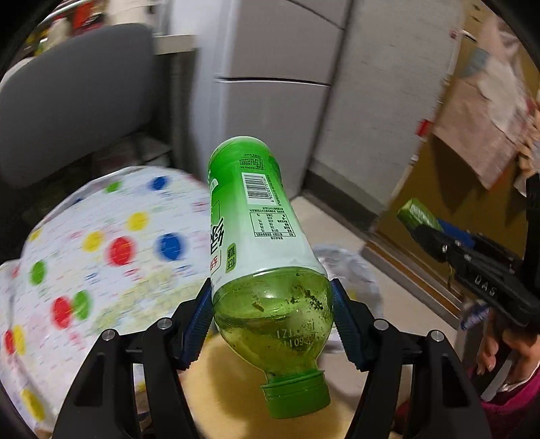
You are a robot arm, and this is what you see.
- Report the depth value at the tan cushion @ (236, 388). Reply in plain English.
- Seen from the camera, the tan cushion @ (236, 388) lies at a depth of 6.3 inches.
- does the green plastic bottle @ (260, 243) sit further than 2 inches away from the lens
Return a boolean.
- true
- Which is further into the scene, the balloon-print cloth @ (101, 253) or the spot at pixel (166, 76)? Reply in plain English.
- Between the balloon-print cloth @ (101, 253) and the spot at pixel (166, 76), the object deeper in the scene is the spot at pixel (166, 76).
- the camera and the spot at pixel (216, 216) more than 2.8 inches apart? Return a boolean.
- true
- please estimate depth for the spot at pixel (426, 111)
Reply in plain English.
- The spot at pixel (426, 111) sits 20.8 inches from the camera.
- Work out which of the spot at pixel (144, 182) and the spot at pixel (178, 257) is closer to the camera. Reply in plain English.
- Of the two, the spot at pixel (144, 182) and the spot at pixel (178, 257), the one nearest the camera is the spot at pixel (178, 257).
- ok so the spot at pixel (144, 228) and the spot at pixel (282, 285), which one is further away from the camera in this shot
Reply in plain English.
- Of the two, the spot at pixel (144, 228) and the spot at pixel (282, 285), the farther is the spot at pixel (144, 228).
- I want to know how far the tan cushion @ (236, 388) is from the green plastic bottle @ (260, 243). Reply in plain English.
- Measured in 3D, the distance from the tan cushion @ (236, 388) to the green plastic bottle @ (260, 243) is 6.4 inches.
